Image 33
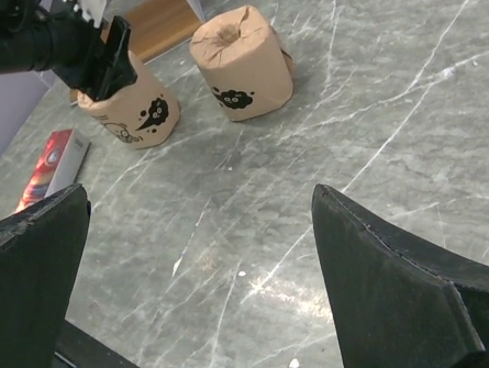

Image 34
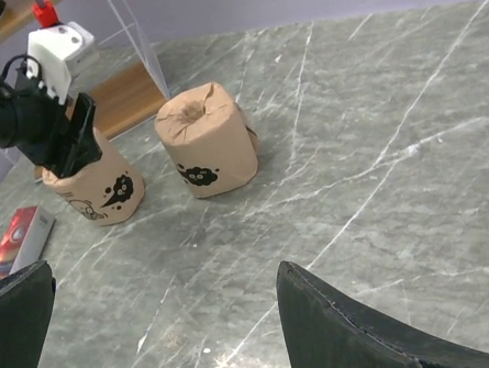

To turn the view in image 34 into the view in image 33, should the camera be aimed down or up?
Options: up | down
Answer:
down
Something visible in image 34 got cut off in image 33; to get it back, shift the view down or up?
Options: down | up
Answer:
up
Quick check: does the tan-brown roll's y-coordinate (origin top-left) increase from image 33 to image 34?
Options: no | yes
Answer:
yes
